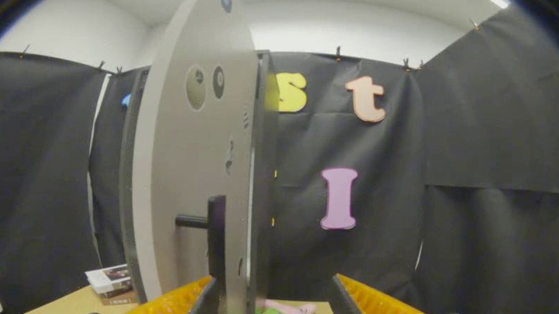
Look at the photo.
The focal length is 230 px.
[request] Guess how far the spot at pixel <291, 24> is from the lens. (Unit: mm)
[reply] It's roughly 1349 mm from the lens.
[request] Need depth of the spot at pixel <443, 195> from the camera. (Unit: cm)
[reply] 74.3 cm from the camera.
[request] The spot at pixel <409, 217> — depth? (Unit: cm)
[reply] 86.5 cm or so.
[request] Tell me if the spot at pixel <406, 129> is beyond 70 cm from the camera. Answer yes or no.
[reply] Yes
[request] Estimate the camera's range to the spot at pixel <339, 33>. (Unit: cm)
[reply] Somewhere near 127.9 cm.
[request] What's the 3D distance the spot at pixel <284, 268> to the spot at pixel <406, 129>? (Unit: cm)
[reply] I get 93.8 cm.
